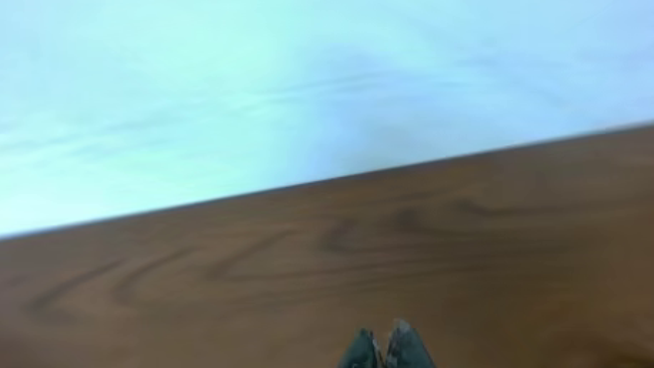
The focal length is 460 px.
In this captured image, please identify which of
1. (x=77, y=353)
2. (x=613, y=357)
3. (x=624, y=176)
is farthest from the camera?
(x=624, y=176)

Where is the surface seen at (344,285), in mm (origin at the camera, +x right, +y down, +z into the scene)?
(21, 114, 512)

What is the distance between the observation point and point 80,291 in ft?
1.794

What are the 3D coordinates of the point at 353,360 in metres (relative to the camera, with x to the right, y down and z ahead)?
(0.005, 0.030, 0.077)

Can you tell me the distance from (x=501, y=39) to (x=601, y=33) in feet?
0.379

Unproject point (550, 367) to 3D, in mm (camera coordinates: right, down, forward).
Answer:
(222, 182, 432)

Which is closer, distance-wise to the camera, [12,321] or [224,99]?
[224,99]

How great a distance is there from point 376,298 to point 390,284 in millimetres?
23

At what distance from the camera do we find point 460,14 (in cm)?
43.8

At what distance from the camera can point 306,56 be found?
45.3 cm

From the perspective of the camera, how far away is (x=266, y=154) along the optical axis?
21.63 inches

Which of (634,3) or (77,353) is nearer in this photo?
(634,3)

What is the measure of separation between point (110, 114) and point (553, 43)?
45.7 centimetres

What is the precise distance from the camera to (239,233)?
57.0cm

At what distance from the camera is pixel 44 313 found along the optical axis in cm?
53.6

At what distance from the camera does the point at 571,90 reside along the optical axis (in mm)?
534

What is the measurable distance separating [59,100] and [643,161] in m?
0.666

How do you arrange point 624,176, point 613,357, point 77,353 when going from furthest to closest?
point 624,176 → point 77,353 → point 613,357

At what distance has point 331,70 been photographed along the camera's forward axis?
470mm

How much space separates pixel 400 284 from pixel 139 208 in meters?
0.334

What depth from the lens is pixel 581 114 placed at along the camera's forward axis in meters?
0.570

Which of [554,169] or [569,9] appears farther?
[554,169]

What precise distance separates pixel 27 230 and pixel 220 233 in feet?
0.772
